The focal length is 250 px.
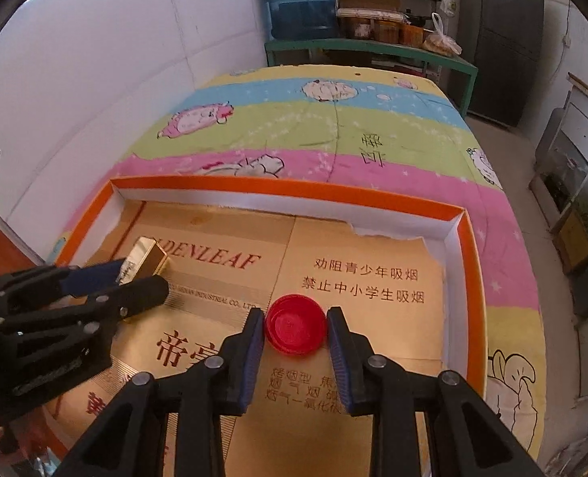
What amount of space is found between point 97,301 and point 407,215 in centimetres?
17.9

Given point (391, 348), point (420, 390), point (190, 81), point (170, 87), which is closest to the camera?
point (420, 390)

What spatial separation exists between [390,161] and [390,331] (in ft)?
0.517

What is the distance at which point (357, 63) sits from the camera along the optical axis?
4.082 feet

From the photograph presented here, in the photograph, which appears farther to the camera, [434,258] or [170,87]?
[170,87]

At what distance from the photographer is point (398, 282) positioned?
5.30 inches

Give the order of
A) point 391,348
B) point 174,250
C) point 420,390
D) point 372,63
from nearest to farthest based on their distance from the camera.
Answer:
point 420,390, point 391,348, point 174,250, point 372,63

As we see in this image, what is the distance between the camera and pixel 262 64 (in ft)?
2.445

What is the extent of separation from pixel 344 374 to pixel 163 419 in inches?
2.59

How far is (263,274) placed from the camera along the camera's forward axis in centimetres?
14.8

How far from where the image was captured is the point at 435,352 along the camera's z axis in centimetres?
10.6

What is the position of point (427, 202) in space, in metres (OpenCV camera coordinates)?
(0.081, -0.023, 0.134)

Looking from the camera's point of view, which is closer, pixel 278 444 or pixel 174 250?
pixel 278 444

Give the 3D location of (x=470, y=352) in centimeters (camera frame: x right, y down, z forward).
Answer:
(8.7, 5.5, 8.9)

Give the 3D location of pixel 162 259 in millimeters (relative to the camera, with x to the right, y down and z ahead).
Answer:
(-95, 14, 159)

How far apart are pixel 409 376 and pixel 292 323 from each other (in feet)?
0.202

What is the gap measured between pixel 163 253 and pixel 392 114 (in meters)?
0.301

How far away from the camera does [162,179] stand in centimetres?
17.6

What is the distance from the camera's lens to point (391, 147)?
0.739 feet

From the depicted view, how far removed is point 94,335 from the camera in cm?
6.4

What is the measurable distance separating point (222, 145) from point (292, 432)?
0.861 feet

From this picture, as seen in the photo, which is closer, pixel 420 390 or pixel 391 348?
pixel 420 390

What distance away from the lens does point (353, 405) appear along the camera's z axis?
0.062 metres
